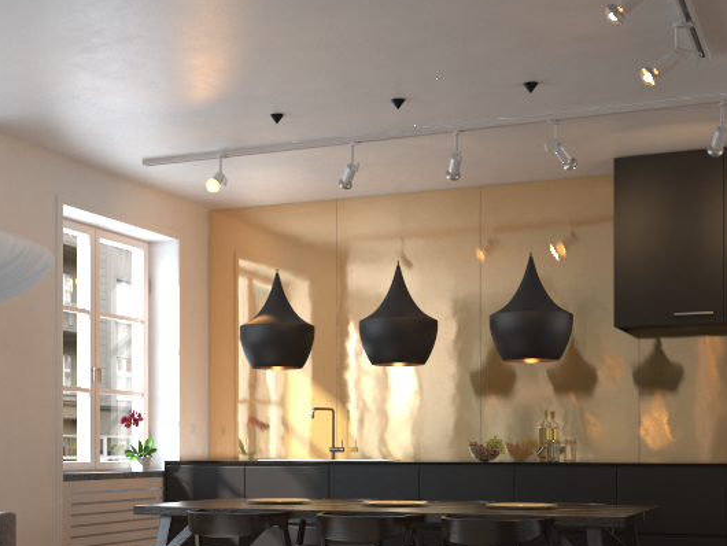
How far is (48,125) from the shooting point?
22.7ft

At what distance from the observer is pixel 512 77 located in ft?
20.2

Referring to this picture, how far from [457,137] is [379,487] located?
2.32 m

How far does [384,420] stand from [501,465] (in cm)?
128

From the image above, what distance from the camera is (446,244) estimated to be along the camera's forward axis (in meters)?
8.64

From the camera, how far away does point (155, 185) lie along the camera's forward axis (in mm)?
8499

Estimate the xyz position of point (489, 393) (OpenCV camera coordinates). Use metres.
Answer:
(0.87, 0.83, 8.38)

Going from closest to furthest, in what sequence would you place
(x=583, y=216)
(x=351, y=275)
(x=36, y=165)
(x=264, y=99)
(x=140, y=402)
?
(x=264, y=99) → (x=36, y=165) → (x=583, y=216) → (x=351, y=275) → (x=140, y=402)

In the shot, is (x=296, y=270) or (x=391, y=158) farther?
(x=296, y=270)

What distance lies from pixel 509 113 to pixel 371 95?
33.0 inches

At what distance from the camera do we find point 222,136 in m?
7.21

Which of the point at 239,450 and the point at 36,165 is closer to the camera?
the point at 36,165

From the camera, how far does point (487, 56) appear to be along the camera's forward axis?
5.85 metres

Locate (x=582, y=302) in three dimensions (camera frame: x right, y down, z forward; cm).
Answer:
(146, 21, 824)

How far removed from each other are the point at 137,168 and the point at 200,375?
72.5 inches

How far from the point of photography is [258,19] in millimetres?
5315

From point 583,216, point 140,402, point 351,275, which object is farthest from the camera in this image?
point 140,402

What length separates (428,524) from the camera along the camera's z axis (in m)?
7.68

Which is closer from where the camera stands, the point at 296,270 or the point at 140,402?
the point at 296,270

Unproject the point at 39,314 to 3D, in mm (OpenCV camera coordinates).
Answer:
(-1958, 248, 7276)

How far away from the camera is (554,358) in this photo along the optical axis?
598 cm

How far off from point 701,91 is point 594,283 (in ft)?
6.70

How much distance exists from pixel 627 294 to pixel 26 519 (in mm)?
3915
